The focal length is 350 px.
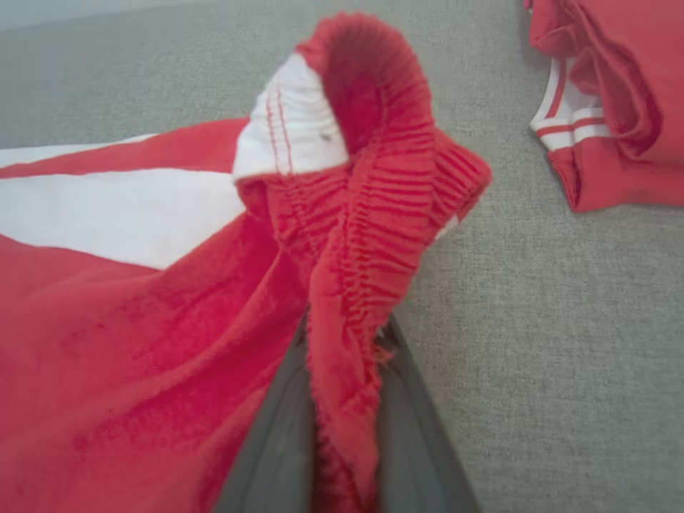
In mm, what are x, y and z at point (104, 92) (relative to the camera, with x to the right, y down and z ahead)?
(-147, -102, 228)

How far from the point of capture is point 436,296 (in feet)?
0.436

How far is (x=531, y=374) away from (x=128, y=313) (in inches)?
6.11

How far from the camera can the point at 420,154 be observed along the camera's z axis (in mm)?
89

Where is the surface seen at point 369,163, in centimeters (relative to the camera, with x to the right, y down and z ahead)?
(0.7, -2.3, 9.0)

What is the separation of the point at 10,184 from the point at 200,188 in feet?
0.380

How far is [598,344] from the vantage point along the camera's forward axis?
0.116 metres

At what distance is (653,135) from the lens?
0.383ft

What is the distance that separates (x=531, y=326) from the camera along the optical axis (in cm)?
12.3

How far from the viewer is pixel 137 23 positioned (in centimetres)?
28.3

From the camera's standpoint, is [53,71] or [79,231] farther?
[53,71]

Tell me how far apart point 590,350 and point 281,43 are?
0.243 m

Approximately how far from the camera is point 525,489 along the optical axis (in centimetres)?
10.1

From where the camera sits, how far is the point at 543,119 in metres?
0.158

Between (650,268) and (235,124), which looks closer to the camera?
(650,268)

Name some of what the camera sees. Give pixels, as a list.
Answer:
- ribbed waistband (360, 234)

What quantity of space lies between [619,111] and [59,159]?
27.1 centimetres

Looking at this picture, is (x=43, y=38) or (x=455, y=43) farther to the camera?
(x=43, y=38)
